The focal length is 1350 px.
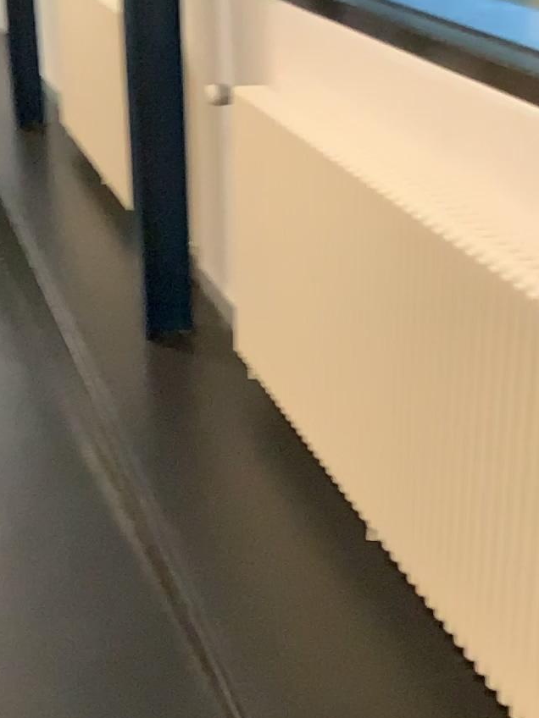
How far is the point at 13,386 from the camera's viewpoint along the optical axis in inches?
171

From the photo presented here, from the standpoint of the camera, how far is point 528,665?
2.14m

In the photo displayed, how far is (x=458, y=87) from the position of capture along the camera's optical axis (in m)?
2.44

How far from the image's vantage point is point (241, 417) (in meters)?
3.59

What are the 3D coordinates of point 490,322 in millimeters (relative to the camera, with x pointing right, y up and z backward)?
(358, 59, -2171)

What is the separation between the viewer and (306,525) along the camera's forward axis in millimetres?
3059

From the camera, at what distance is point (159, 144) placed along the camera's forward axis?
403cm

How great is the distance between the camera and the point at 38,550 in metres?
3.23

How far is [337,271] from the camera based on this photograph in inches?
113

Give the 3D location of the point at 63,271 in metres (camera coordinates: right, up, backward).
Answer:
(-0.74, 0.31, -4.91)

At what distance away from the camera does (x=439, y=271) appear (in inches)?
92.5

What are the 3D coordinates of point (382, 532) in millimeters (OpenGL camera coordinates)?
(233, -358, -2773)
